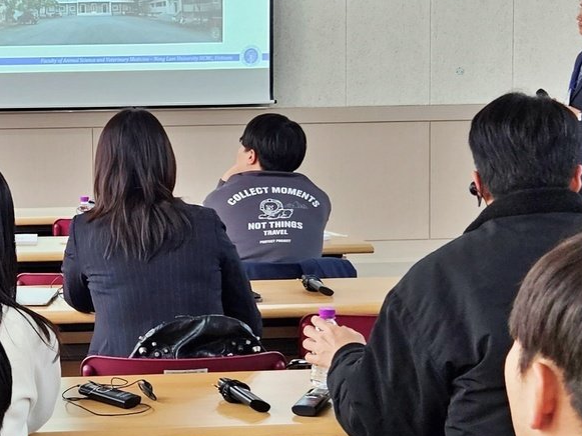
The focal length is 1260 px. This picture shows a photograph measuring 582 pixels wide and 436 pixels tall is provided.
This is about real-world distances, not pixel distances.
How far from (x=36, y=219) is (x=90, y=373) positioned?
3.12 metres

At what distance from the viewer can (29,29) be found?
8.65 meters

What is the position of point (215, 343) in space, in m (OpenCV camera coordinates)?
(-0.19, 0.33, 3.26)

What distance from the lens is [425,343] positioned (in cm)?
225

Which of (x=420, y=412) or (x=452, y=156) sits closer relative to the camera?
(x=420, y=412)

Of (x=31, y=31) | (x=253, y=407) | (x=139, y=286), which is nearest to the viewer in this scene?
(x=253, y=407)

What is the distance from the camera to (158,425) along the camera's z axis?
8.49 ft

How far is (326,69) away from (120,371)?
6.38m

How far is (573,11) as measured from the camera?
967 centimetres

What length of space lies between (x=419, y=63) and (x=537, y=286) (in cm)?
838

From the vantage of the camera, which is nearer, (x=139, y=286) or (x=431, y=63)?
(x=139, y=286)

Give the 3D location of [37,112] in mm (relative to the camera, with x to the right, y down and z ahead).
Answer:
(-1789, -752, 8793)

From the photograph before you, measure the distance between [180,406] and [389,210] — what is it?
680 cm

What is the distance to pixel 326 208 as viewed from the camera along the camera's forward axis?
4.85 meters

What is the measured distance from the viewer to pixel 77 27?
8750 millimetres

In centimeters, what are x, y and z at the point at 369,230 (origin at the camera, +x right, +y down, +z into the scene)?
(57, 9, 945)

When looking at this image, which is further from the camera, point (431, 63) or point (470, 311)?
point (431, 63)

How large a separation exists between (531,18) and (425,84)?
3.06 ft

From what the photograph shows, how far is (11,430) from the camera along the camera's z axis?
2.27 metres

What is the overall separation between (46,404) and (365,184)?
23.0 ft

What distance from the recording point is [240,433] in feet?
8.39

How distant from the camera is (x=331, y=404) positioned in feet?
8.91

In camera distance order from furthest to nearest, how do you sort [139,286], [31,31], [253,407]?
1. [31,31]
2. [139,286]
3. [253,407]
